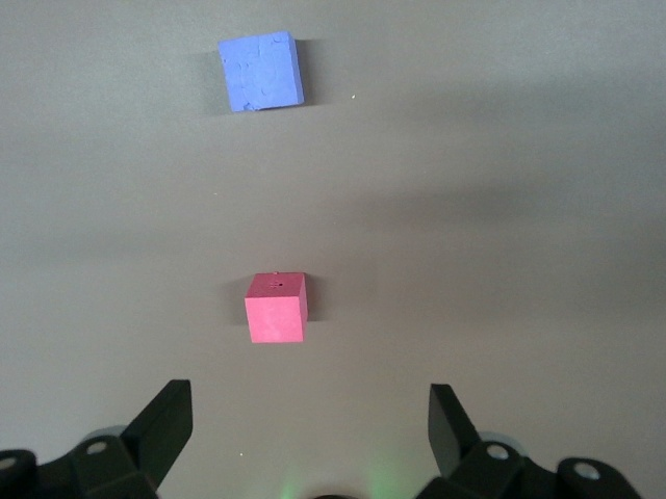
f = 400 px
### Would a line sliding down from the top of the photo reach the red-pink cube at [276, 308] before the purple cube at [261, 71]?
no

### Ranking the objects by how close they appear to the image's bottom edge, closest first, does the purple cube at [261, 71] rank above the red-pink cube at [276, 308]?
no

